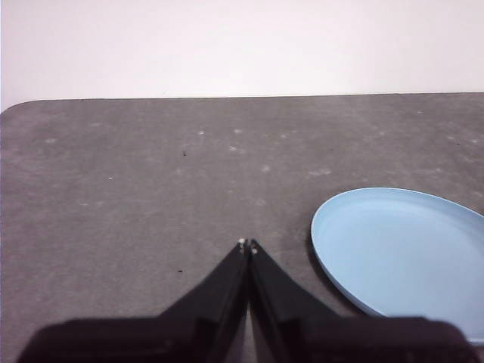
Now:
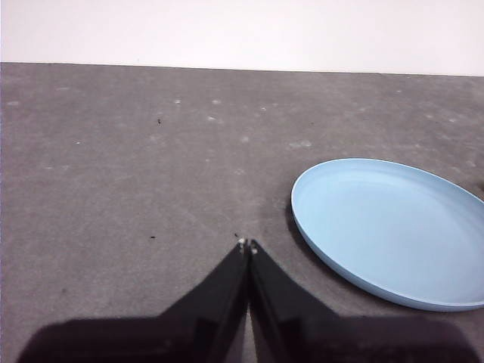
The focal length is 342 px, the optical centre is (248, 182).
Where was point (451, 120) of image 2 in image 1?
[473, 141]
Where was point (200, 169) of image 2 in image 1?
[223, 200]
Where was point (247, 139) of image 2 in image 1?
[268, 169]
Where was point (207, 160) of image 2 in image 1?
[230, 192]
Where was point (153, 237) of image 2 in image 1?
[180, 272]
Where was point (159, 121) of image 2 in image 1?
[184, 153]
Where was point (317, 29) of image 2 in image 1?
[334, 54]
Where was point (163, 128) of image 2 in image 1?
[188, 160]
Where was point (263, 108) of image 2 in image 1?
[283, 136]
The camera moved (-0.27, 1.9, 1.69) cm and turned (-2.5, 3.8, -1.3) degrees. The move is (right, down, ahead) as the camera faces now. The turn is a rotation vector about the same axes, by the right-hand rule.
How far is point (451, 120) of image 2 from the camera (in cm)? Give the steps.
In image 1: (473, 141)
Lens distortion: small
Corrected for the turn = (473, 141) rotated by (2.5, -3.8, 1.3) degrees = (444, 132)
Disparity in y = 132 - 120 = 12 px
Pixels from centre = 132 - 182 = -50 px
Depth = (focal length × move down - pixels from centre × move ahead) / disparity = (342 × 1.9 - (-50) × 1.69) / 12 = (649.8 - (-84.5)) / 12 = 734.3 / 12 = 61.2 cm
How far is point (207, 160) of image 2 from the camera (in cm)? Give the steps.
In image 1: (230, 192)
Lens distortion: small
Corrected for the turn = (230, 192) rotated by (2.5, -3.8, 1.3) degrees = (207, 176)
Disparity in y = 176 - 160 = 16 px
Pixels from centre = 176 - 182 = -6 px
Depth = (focal length × move down - pixels from centre × move ahead) / disparity = (342 × 1.9 - (-6) × 1.69) / 16 = (649.8 - (-10.14)) / 16 = 659.94 / 16 = 41.2 cm
